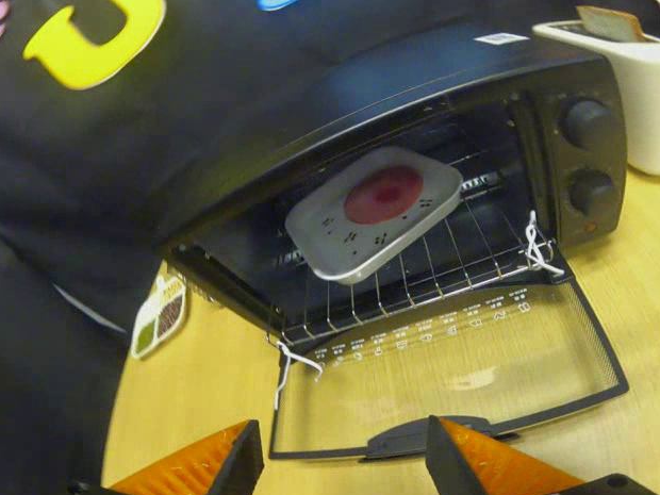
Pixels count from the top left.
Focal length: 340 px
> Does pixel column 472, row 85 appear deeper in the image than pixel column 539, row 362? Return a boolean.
false
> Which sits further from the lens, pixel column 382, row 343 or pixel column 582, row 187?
pixel column 382, row 343
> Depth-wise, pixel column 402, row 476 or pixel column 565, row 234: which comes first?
pixel column 402, row 476
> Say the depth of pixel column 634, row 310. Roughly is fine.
181 mm
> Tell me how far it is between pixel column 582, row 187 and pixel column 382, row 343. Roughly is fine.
222 mm
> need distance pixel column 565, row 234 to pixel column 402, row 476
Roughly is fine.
238 mm
